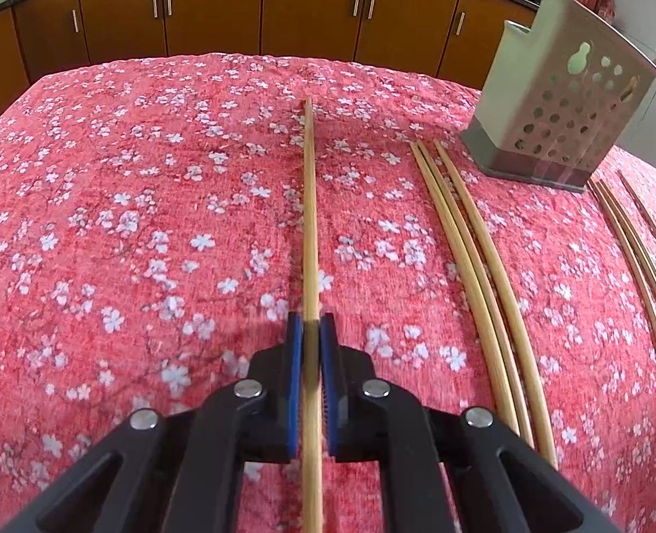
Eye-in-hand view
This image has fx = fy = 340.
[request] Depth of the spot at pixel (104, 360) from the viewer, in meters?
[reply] 0.108 m
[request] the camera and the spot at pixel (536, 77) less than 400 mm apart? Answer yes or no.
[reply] Yes
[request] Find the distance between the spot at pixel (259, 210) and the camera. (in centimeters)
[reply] 16.5 cm
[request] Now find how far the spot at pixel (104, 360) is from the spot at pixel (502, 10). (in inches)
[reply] 63.4 in
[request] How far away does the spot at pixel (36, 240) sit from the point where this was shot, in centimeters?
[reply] 13.0 cm
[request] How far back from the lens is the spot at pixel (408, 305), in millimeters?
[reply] 146 mm
